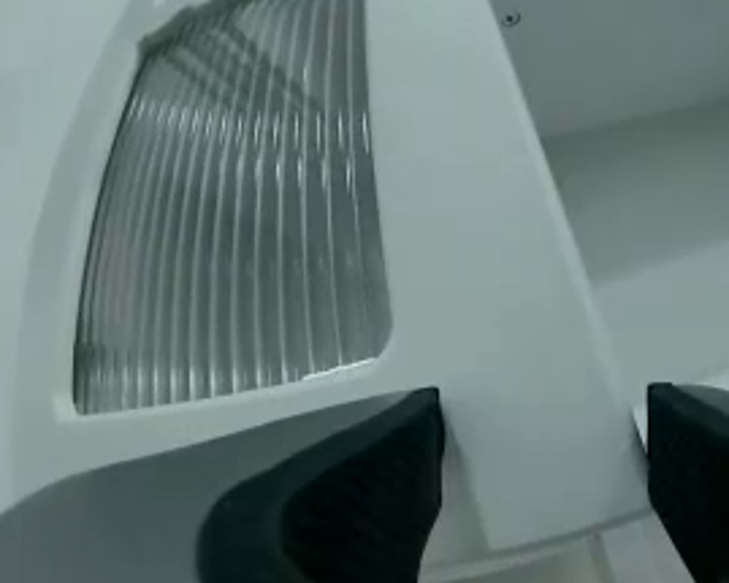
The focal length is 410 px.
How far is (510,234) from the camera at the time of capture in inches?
4.23

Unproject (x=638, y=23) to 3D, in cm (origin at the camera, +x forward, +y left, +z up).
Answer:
(26.1, -23.4, 24.6)

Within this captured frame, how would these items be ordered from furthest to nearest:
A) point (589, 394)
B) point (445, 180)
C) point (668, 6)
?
point (668, 6), point (445, 180), point (589, 394)

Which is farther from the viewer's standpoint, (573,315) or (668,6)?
(668,6)

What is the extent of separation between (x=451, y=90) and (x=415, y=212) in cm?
4.2

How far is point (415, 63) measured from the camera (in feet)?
0.42

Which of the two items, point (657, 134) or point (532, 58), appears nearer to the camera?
point (532, 58)

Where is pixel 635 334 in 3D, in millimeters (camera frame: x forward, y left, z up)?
(342, -253, -54)

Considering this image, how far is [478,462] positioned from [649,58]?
1.381 feet

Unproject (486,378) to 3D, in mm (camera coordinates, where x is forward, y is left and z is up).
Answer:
(108, -31, -24)

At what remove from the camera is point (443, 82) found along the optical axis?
0.12m

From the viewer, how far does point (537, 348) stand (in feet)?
0.34

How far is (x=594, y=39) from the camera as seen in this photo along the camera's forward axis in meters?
0.28

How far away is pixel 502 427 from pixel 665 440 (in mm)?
42

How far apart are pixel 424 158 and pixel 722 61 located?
45.5 centimetres

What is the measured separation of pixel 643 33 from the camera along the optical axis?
271 mm

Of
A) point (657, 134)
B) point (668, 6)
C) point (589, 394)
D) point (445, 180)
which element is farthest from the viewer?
point (657, 134)

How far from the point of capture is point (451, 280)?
0.11 meters

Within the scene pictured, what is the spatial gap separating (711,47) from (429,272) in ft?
1.45

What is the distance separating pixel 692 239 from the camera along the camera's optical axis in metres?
0.33

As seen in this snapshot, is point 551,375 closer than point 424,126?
Yes

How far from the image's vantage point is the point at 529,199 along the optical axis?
106 mm

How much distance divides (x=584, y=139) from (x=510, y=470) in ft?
1.43
